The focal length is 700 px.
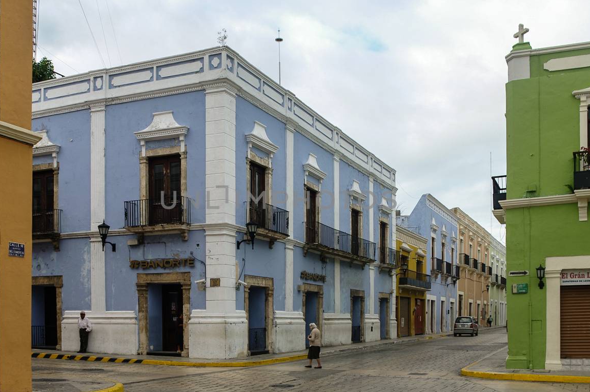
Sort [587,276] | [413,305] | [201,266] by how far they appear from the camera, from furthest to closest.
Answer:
[413,305] > [201,266] > [587,276]

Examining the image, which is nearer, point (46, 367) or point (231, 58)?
point (46, 367)

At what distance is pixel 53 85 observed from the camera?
23999 millimetres

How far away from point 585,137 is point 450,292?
115ft

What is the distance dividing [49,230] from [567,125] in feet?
54.1

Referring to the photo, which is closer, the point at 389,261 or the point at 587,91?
the point at 587,91

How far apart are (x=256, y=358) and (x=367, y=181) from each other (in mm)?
15436

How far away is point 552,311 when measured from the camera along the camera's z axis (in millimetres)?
17007

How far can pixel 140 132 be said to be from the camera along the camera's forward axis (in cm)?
2204

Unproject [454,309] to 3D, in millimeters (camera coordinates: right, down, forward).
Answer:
(11717, 8372, 51778)

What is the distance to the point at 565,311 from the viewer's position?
671 inches

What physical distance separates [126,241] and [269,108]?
6.61 meters

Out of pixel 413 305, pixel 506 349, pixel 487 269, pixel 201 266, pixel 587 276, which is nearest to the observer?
pixel 587 276

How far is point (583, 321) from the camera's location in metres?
16.9

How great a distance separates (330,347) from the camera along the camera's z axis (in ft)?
90.7

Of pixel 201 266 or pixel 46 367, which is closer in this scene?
pixel 46 367

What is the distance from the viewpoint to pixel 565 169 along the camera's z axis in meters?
17.2

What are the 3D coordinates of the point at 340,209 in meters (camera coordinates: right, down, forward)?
(1.95, 0.58, 30.40)

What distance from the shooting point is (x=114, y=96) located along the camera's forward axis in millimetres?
22718

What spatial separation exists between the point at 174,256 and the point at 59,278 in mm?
4734

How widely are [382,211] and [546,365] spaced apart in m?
19.6

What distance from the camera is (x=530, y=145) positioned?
17505 mm

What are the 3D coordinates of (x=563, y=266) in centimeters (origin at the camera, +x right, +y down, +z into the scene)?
(647, 171, 1705)
